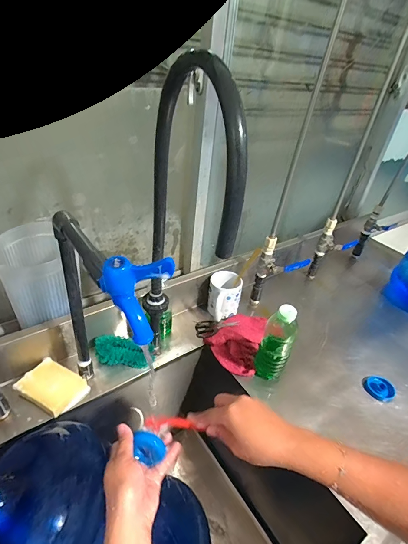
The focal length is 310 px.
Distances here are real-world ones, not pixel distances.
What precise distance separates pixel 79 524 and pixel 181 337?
40.4 centimetres

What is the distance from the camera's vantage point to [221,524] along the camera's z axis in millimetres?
755

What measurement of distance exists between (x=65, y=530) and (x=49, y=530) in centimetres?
2.6

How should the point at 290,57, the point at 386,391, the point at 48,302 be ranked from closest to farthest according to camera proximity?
the point at 48,302 → the point at 386,391 → the point at 290,57

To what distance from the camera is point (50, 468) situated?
46.0 cm

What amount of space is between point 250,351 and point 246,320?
101mm

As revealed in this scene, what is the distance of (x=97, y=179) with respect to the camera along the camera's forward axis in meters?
0.657

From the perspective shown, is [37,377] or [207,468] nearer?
[37,377]

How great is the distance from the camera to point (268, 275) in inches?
31.83

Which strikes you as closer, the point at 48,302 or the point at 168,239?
the point at 48,302

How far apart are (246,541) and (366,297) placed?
72.5 centimetres

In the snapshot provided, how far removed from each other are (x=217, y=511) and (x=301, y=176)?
3.227ft

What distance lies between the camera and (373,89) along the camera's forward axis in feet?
3.550

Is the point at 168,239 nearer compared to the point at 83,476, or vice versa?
the point at 83,476

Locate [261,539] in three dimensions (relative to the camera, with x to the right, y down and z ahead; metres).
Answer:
(0.134, 0.627, 0.738)

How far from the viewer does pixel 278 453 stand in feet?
1.208

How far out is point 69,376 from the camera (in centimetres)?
60.1

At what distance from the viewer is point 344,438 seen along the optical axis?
618 mm

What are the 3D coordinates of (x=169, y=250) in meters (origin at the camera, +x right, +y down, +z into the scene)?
(-0.094, -0.057, 0.854)

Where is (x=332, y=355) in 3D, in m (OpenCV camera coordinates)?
(0.302, 0.196, 0.741)

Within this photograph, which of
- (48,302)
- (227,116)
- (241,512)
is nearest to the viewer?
(227,116)

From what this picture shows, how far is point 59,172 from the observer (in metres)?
0.615

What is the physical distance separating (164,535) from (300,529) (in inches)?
13.53
